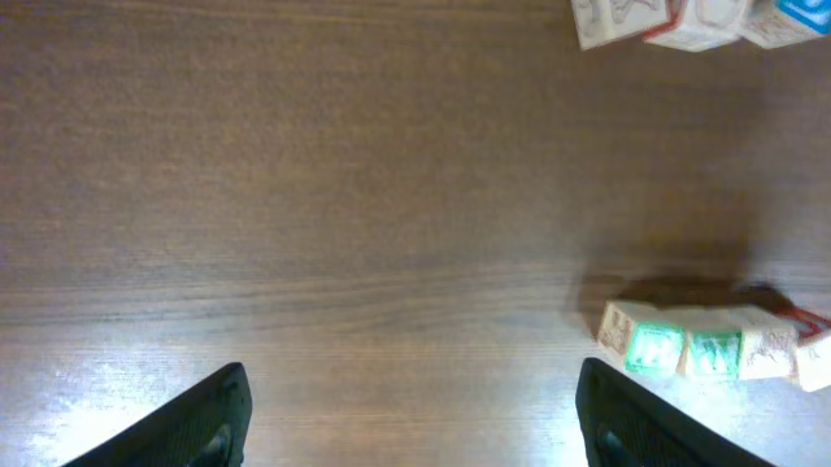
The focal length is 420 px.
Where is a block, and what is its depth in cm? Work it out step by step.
Position in the image: (610, 20)
Endpoints: (577, 24), (661, 24)
Size in the image = 661 - 577 = 84 px
True size ≈ 3.8 cm
Distance from the camera = focal length × true size / size in the image = 420 × 3.8 / 84 = 19.0 cm
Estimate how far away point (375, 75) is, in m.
0.22
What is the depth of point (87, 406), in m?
0.25
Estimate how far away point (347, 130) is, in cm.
22.5
